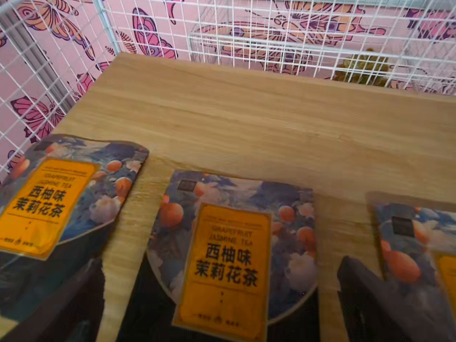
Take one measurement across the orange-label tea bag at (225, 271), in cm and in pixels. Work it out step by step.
Real size ≈ 3.7 cm
Edge pixels: (187, 263), (268, 281)
Size in pixels = sqrt((268 - 187)^2 + (281 - 263)^2) = 83 px
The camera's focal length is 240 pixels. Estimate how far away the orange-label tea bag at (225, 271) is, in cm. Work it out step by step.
Depth = focal length * real size / size in pixels = 240 * 3.7 / 83 = 10.7 cm
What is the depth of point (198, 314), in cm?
10.0
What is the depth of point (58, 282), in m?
0.11
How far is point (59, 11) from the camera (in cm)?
52.0
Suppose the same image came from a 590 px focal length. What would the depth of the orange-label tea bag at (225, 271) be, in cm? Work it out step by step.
Depth = focal length * real size / size in pixels = 590 * 3.7 / 83 = 26.3 cm
